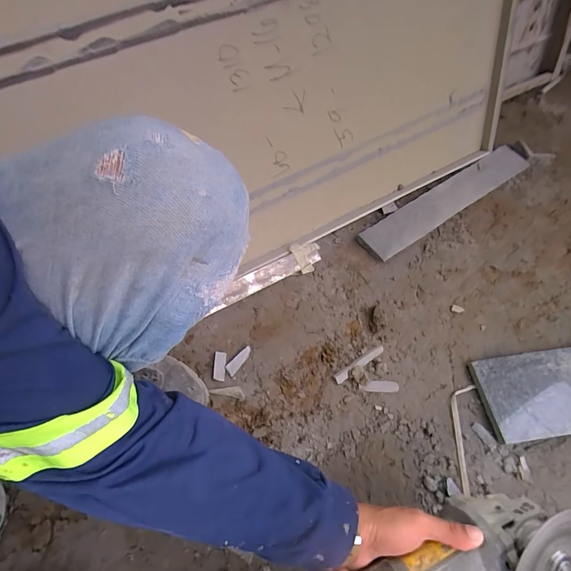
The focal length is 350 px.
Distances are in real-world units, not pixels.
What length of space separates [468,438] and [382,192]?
1.665 ft

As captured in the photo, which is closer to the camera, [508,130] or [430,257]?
[430,257]

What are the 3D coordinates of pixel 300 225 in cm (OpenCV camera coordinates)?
(3.2, -12.3, 71.8)

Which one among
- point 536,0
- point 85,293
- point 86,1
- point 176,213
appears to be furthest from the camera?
point 536,0

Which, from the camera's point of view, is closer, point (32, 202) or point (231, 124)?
point (32, 202)

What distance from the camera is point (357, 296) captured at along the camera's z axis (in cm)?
69.9

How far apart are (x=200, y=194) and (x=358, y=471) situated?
523mm

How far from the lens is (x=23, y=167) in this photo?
20.9 centimetres

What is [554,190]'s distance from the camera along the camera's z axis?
81.7 centimetres

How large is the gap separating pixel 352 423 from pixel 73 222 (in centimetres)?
53.2

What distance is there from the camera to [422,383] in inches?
24.76

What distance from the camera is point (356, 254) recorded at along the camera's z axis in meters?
0.732

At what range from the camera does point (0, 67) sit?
15.46 inches

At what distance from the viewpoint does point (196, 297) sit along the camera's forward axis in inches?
9.52

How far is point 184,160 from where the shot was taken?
200 mm

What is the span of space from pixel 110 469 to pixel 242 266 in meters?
0.470

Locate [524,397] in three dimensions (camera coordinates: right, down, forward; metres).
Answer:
(0.408, 0.191, 0.597)

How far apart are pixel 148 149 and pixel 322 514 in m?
0.330

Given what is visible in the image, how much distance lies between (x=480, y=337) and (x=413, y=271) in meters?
0.176

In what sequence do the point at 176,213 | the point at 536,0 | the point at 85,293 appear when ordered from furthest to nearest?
the point at 536,0 → the point at 85,293 → the point at 176,213

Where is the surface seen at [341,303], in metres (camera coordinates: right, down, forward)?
(0.111, 0.037, 0.696)

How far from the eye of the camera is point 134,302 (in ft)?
0.738

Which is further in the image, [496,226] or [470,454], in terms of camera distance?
[496,226]
